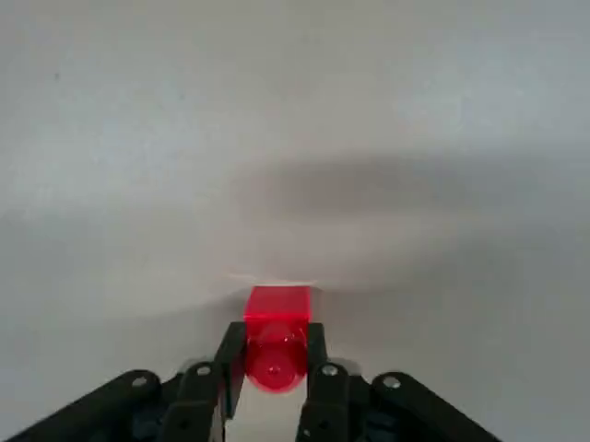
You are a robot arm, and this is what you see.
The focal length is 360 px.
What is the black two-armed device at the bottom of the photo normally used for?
Gripping and holding objects
Could you estimate how much farther the point at 319,284 is from the camera than the red block at pixel 276,340 (inches)?
2.0 inches.
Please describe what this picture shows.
The picture shows a black gripper with its two fingers on either side of a small, shiny red object, above a plain pale grey surface.
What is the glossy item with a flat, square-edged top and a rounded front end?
It appears to be a small red plastic block with a rounded, cylindrical end.
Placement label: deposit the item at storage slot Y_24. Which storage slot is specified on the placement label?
Slot Y_24
How far back from the lens is the point at 41,139 (inches)?
6.9 inches.
